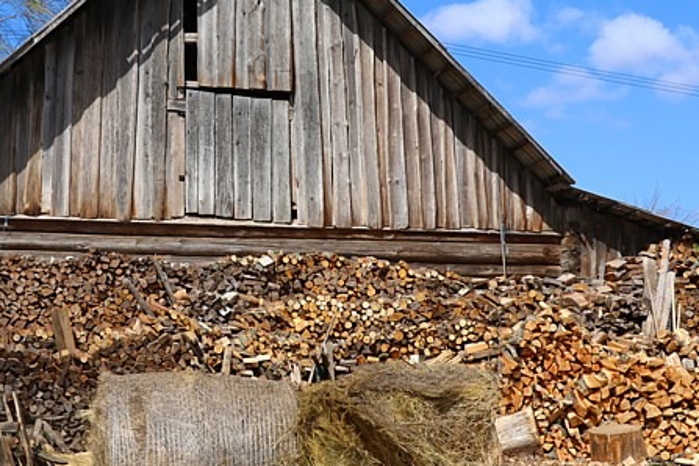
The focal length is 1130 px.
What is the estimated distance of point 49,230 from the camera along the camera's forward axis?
46.3ft

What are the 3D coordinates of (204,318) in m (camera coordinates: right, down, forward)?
(-1.82, 1.07, 14.06)

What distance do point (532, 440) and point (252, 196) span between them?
15.8ft

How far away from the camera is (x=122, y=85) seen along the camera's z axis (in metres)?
14.5

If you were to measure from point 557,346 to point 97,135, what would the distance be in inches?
249

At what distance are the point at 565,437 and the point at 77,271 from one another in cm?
622

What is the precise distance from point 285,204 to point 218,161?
1054 mm

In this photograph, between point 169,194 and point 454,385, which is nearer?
point 454,385

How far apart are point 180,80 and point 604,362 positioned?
644 centimetres

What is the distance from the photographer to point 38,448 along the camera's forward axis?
11.2m

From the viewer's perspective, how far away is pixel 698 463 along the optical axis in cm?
1277

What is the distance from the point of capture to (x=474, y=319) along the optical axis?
14483 millimetres

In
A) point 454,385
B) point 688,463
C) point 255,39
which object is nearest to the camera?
point 454,385

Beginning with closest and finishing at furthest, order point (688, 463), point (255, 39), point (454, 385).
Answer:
point (454, 385) < point (688, 463) < point (255, 39)

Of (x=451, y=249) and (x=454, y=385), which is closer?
(x=454, y=385)

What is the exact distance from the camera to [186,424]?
298 inches

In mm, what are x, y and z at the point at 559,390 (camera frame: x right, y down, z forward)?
(2470, 1857, 13494)

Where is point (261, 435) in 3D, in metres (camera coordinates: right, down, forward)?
(-0.60, 1.38, 7.67)

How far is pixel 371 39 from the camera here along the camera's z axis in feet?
52.1

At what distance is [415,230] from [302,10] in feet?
11.2

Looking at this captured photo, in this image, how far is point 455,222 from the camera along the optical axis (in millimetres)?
15848

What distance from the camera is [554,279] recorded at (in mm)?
15950

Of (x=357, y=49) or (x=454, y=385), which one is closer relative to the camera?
(x=454, y=385)
